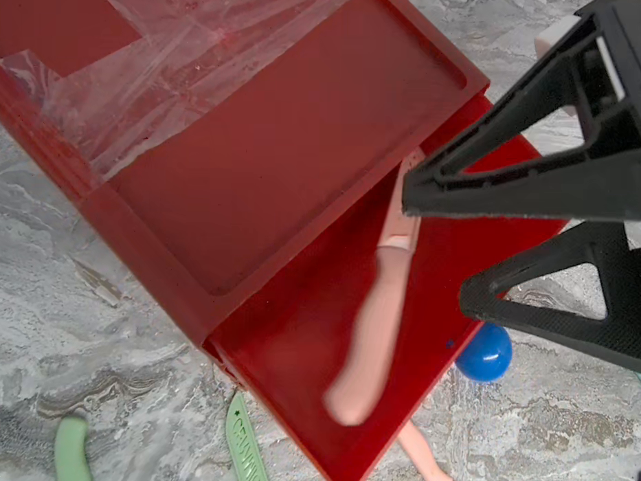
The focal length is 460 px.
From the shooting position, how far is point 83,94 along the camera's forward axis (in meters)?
0.218

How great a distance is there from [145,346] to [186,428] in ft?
0.225

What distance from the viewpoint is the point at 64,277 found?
0.416m

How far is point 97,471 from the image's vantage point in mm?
368

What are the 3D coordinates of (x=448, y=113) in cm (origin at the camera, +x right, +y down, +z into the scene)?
(6.6, -6.1, 22.9)

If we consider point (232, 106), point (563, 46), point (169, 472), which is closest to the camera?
point (563, 46)

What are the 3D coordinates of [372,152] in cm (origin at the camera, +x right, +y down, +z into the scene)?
(2.6, -3.9, 21.8)

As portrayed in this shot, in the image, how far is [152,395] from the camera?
387mm

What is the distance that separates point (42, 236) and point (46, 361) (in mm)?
95

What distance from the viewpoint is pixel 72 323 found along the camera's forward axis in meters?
0.403

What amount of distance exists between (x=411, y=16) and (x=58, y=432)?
1.158ft

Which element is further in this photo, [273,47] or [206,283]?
[273,47]

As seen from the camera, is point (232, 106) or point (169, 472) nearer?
point (232, 106)

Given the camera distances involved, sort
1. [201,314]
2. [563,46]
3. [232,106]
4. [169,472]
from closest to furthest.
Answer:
[563,46]
[201,314]
[232,106]
[169,472]

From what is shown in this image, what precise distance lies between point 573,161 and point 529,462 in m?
0.345

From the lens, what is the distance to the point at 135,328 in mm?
404

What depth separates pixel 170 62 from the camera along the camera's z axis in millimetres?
226

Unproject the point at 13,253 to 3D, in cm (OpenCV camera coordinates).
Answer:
(-23.1, 1.1, 42.1)

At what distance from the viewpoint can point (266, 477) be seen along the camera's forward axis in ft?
1.192

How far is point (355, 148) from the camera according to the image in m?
0.218

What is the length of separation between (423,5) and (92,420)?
0.508m

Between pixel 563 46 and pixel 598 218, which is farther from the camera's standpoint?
pixel 563 46

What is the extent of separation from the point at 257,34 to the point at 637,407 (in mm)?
442
